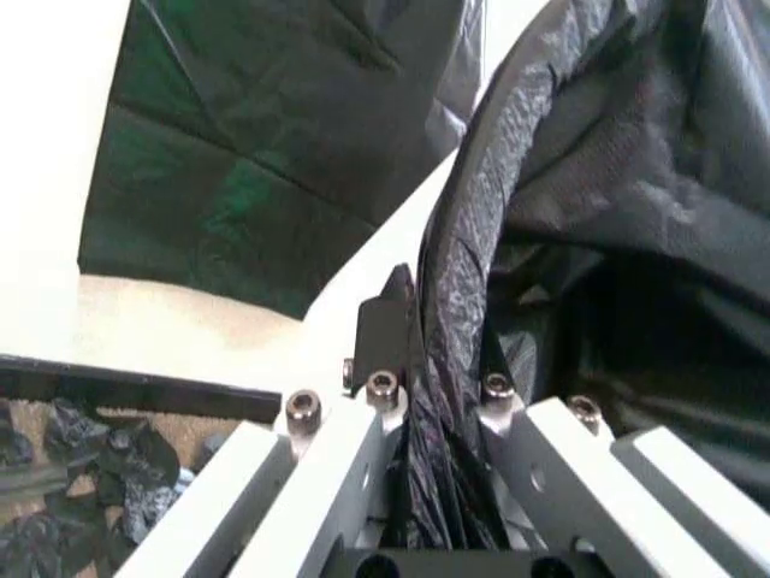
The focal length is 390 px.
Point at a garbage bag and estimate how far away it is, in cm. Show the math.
Pixel: (273, 125)
Opposite edges: (109, 100), (433, 167)
Size in the image = √((433 - 109)² + (167 - 100)²) = 331 px
Physical size ≈ 28.6 cm
Distance = focal length · physical size / size in the image = 390 · 28.6 / 331 = 33.7 cm
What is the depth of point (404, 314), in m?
0.111
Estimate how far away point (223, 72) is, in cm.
29.0
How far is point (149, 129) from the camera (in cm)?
29.1
